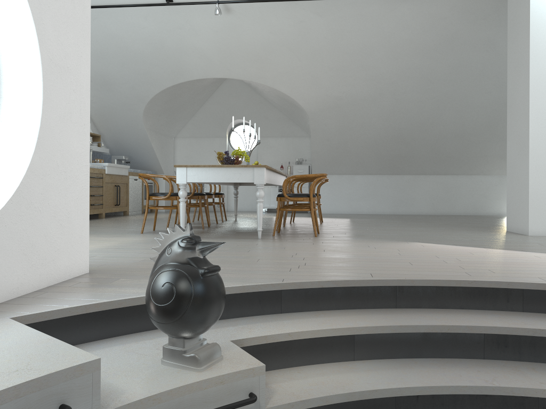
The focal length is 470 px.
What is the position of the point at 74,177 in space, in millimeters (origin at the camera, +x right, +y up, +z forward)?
(-1173, 79, 2798)

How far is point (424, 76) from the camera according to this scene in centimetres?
856

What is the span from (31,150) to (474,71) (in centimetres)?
792

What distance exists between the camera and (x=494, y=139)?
9731 mm

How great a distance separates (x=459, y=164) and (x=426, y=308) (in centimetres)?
837

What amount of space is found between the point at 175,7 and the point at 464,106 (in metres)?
5.61

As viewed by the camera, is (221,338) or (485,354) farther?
(485,354)

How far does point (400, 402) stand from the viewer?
2.09 m

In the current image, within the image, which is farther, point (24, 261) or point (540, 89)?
point (540, 89)

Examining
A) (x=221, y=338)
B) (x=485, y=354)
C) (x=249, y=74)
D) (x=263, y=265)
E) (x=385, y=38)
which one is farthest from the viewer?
(x=249, y=74)

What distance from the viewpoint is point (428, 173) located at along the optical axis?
10.7m

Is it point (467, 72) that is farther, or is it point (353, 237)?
point (467, 72)

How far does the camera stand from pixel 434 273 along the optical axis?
302cm

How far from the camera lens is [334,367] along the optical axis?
2.32 meters

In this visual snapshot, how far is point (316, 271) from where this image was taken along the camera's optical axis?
120 inches

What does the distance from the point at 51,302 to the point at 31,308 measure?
11 centimetres

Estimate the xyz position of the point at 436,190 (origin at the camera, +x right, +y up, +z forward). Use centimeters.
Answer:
(372, 0, 1077)

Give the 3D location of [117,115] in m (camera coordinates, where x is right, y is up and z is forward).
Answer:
(-3.26, 1.57, 9.92)

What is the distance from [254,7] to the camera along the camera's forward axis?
767cm

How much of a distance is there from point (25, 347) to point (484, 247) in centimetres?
401

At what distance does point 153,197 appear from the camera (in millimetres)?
5600

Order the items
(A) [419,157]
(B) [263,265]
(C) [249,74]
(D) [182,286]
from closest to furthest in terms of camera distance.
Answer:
(D) [182,286] → (B) [263,265] → (C) [249,74] → (A) [419,157]

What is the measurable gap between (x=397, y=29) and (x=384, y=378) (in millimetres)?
6825
